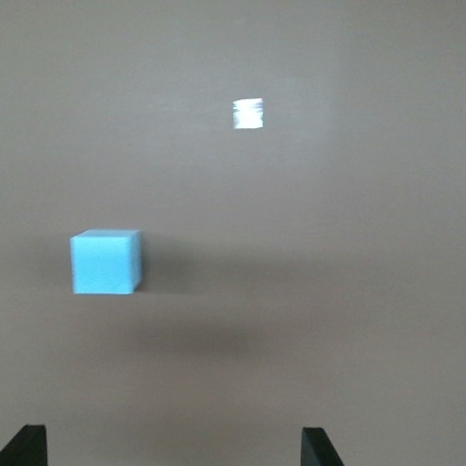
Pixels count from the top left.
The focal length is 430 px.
**Which side of the image, left or right, is nearer to the blue block near (106, 255)?
Options: left | right**
left

**Which way, right or left, should a helper shove the blue block near (106, 255), as seen by the camera, so the gap between it and the gripper grows?
Options: left | right**
left

